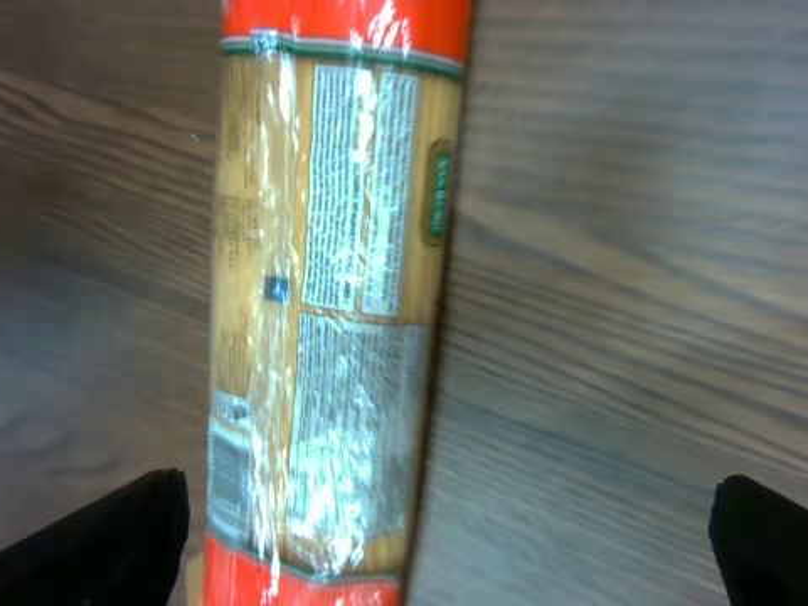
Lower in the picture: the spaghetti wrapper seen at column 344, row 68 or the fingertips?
the fingertips
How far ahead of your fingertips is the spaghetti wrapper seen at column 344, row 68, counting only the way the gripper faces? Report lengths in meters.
0.104 meters
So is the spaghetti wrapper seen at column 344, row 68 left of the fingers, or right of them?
left
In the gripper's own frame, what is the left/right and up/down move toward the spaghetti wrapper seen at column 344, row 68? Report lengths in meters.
left 0.033 meters, up 0.067 meters
